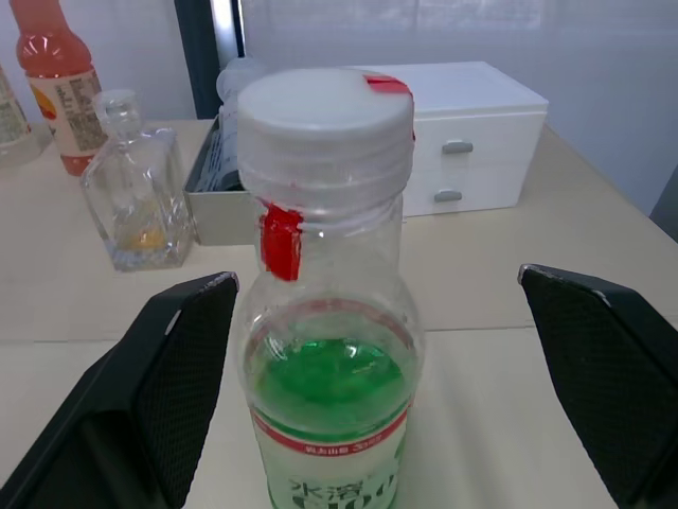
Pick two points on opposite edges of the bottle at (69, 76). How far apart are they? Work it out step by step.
Real size ≈ 6.1 cm
Edges: (33, 92), (92, 67)
Apparent size = √((92 - 33)² + (92 - 67)²) = 64 px
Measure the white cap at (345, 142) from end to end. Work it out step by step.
Real size ≈ 3.3 cm
Edges: (237, 142), (412, 142)
Apparent size = 412 - 237 = 175 px
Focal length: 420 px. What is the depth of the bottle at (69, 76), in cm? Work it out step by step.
Depth = focal length × real size / apparent size = 420 × 6.1 / 64 = 40.0 cm
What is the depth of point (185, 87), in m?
0.688
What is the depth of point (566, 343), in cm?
8.3
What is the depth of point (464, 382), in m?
0.253
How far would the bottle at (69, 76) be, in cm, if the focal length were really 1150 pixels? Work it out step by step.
Depth = focal length × real size / apparent size = 1150 × 6.1 / 64 = 109.6 cm
